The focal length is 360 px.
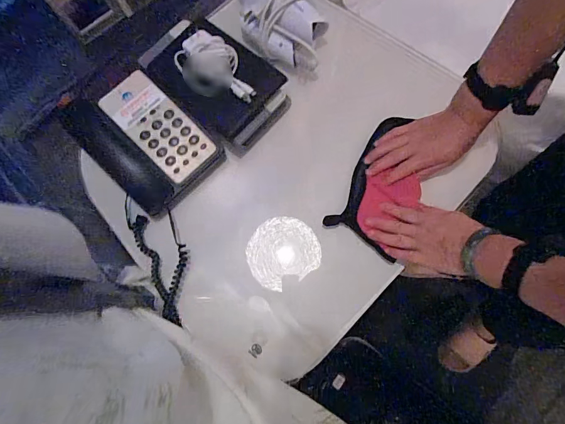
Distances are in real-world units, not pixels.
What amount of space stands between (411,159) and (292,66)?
9.70 inches

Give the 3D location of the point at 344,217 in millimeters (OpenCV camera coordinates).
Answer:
(92, 8, 529)

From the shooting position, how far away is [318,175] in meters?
0.673

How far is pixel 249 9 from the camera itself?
21.92 inches

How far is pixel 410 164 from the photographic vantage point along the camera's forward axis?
529 millimetres

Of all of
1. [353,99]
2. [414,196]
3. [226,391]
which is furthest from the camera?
[353,99]

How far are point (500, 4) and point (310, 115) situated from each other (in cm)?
48.7

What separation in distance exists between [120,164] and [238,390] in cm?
34.9

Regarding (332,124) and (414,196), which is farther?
(332,124)

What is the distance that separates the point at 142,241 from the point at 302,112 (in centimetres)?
34.6

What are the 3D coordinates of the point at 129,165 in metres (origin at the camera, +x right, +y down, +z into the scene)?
(-0.224, -0.068, 0.519)

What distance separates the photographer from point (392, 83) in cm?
61.6

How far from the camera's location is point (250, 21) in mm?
565

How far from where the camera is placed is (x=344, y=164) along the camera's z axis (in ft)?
2.188

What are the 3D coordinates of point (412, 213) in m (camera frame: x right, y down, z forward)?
(0.186, 0.002, 0.509)

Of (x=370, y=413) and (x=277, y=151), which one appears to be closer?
(x=370, y=413)

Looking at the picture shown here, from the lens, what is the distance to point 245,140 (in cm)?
55.2

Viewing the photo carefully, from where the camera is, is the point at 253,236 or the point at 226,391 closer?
the point at 226,391

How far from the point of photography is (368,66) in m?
0.612

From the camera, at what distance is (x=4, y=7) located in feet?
1.531

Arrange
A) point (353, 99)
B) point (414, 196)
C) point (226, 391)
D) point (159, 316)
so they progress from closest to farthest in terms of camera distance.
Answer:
point (226, 391) < point (159, 316) < point (414, 196) < point (353, 99)

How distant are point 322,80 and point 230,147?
206mm

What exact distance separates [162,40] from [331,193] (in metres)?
0.387
